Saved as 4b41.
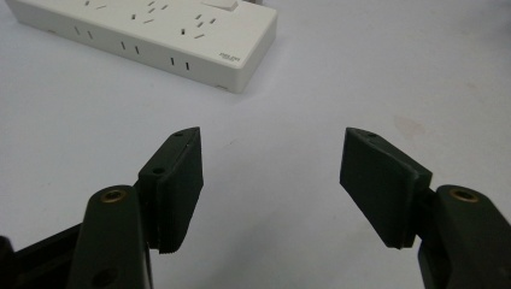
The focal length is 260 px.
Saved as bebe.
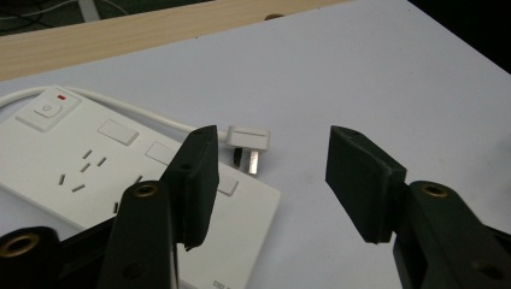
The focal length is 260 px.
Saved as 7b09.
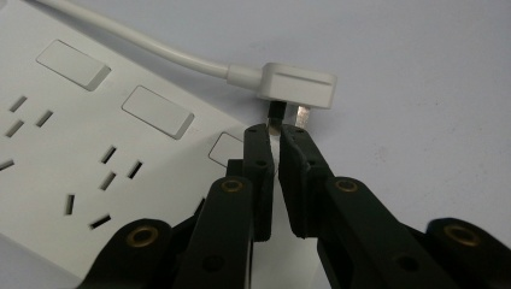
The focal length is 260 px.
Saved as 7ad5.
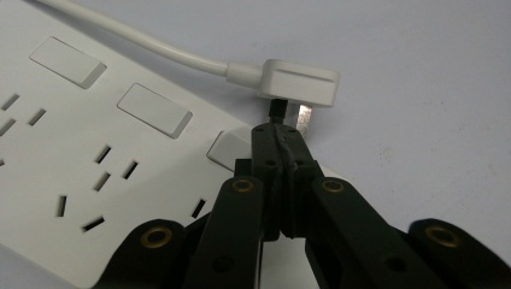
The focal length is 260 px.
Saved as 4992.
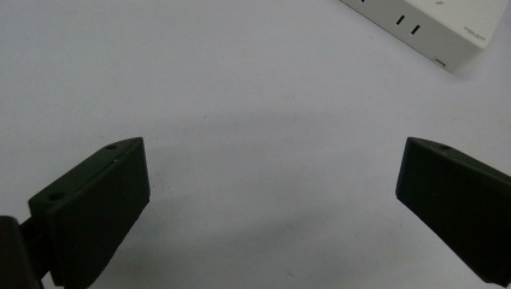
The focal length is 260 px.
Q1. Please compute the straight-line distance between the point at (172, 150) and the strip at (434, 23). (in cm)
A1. about 19.1 cm

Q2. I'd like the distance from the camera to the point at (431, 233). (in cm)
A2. about 12.8 cm

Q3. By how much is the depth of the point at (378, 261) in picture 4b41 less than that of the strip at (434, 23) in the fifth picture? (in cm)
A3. 4.2 cm

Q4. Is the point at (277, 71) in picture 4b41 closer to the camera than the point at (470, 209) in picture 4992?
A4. no

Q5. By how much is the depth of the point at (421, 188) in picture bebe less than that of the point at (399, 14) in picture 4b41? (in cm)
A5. 20.6 cm

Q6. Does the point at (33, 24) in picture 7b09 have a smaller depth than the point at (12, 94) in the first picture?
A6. yes

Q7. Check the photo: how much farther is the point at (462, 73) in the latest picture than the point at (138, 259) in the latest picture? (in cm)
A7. about 9.1 cm

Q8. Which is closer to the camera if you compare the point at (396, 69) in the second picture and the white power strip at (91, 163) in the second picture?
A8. the white power strip at (91, 163) in the second picture

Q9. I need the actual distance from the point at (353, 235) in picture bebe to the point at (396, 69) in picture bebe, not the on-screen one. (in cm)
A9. about 24.2 cm

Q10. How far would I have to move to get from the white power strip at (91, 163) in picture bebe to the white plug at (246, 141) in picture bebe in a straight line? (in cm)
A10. about 11.6 cm

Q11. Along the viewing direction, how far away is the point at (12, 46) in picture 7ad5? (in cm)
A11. about 11.3 cm

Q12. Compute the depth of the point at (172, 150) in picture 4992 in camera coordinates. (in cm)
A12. about 12.4 cm

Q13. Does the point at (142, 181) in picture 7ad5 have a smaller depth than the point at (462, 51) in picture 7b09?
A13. yes

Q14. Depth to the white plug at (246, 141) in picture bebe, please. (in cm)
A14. about 21.2 cm

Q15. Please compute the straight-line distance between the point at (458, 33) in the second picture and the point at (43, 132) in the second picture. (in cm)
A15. about 64.5 cm

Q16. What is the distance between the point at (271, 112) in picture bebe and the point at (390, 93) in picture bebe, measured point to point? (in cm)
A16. about 15.7 cm

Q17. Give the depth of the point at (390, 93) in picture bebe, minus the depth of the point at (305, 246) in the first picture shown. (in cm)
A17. 17.9 cm

